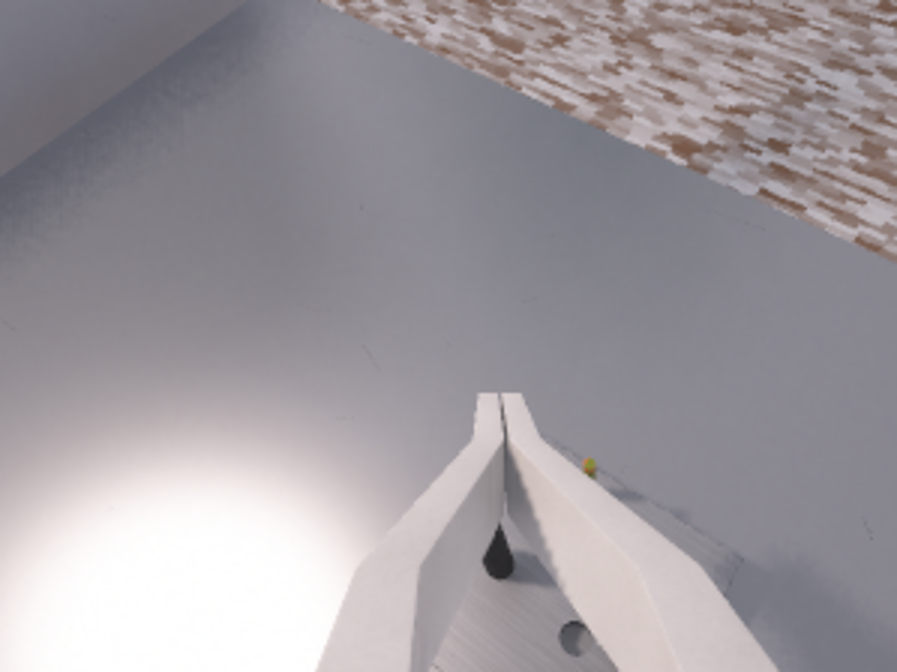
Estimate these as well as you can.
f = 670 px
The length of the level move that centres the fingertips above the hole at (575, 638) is 38 mm.
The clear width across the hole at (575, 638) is 11 mm.
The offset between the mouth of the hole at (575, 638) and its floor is 10 mm.
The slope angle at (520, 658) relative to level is 0°.
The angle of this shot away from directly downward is 32°.
